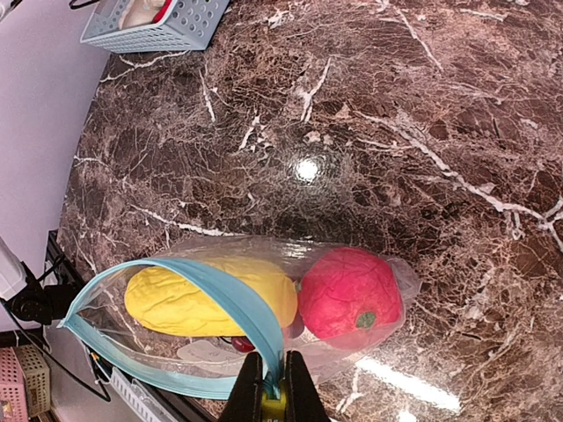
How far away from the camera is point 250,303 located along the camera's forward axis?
93 mm

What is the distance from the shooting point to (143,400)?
35.7cm

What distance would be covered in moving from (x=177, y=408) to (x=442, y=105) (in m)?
0.45

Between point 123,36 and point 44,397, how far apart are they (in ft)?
2.94

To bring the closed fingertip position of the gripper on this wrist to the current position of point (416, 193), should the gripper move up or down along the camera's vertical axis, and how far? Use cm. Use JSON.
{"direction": "up", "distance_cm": 6.6}

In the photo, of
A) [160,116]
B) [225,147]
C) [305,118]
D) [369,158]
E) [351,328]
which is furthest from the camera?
[160,116]

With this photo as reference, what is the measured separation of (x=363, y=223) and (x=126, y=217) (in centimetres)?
32.3

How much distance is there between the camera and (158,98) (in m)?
0.38

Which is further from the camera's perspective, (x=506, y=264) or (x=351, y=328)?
(x=506, y=264)

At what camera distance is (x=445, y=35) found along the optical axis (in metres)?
0.21

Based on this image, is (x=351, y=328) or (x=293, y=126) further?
(x=293, y=126)

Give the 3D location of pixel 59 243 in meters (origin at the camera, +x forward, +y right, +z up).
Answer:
(0.525, -0.452, -0.068)

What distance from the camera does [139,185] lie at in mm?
385

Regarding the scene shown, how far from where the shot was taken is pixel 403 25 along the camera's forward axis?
0.743 ft

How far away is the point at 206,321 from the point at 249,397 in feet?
0.32

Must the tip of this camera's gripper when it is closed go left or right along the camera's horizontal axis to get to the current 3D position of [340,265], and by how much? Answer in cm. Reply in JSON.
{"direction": "right", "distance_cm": 3.8}

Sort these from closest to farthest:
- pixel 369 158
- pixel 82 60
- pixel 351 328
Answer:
pixel 351 328 < pixel 369 158 < pixel 82 60

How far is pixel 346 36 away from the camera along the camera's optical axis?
0.25 m

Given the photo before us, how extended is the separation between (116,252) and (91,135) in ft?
0.79

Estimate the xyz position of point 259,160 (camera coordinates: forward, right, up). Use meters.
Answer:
(0.291, -0.013, 0.050)

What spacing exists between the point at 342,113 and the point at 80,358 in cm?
61.6

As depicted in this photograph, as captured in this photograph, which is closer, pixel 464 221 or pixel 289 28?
pixel 464 221

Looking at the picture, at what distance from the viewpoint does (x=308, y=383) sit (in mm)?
71

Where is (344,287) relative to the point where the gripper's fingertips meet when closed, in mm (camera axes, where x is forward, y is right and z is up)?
(65, 38, 11)

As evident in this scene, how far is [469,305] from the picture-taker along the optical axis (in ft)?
0.62

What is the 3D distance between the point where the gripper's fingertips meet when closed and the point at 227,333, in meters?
0.07

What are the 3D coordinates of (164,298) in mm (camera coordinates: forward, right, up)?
(164, -64, -51)
